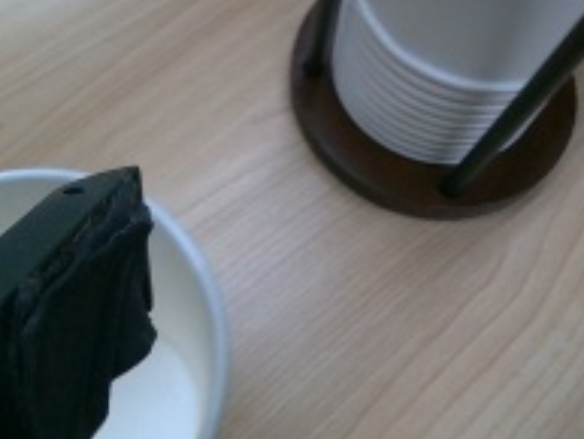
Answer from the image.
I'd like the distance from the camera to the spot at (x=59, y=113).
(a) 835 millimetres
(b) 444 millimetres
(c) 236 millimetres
(c)
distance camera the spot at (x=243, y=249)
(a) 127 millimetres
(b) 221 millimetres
(b)
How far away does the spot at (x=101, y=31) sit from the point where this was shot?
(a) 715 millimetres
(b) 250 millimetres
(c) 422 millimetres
(b)
